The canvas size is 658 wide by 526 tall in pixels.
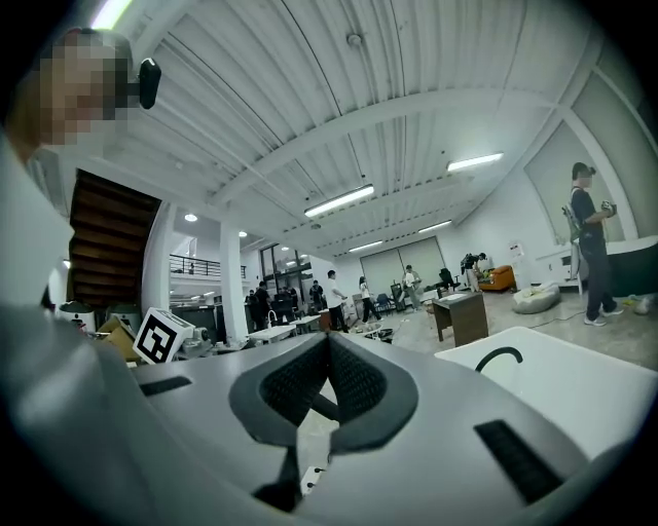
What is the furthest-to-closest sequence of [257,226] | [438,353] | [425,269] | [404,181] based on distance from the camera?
[425,269] > [257,226] > [404,181] > [438,353]

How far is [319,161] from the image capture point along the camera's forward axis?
1925 mm

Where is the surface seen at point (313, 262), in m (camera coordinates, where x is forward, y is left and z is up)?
(5.160, 0.629, -0.136)

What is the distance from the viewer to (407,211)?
3.95 meters

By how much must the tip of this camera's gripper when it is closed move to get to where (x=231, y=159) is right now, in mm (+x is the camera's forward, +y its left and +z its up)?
(1395, 1197, 1243)

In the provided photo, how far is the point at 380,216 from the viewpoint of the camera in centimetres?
396.1

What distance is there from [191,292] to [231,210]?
265.94 inches

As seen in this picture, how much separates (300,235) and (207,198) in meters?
2.45

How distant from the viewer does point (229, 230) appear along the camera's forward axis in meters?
2.18

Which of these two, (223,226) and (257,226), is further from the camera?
(257,226)

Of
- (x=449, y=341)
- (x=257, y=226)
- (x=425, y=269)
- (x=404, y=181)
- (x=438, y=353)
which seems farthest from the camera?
(x=425, y=269)

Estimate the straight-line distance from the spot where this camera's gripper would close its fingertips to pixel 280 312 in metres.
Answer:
3.74

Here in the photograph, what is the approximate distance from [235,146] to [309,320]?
326.2 centimetres

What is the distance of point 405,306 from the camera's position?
16.654ft

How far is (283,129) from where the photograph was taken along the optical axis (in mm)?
1360

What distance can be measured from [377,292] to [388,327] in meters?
1.48

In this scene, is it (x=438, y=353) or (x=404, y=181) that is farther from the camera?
(x=404, y=181)

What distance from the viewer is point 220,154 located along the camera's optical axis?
54.15 inches

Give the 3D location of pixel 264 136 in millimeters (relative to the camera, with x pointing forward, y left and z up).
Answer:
(1362, 731, 1334)

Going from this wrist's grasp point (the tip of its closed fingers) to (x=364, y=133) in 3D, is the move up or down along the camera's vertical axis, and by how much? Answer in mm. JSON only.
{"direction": "up", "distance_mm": 1590}

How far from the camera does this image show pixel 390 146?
1.83 meters

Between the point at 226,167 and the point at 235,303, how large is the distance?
1827 mm

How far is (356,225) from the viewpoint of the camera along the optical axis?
4230 mm

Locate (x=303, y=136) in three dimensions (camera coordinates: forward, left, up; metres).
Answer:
(1.448, 0.310, 1.352)

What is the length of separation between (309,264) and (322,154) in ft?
12.02

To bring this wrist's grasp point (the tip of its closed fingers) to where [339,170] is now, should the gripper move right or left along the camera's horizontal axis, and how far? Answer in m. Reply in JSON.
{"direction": "right", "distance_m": 0.125}
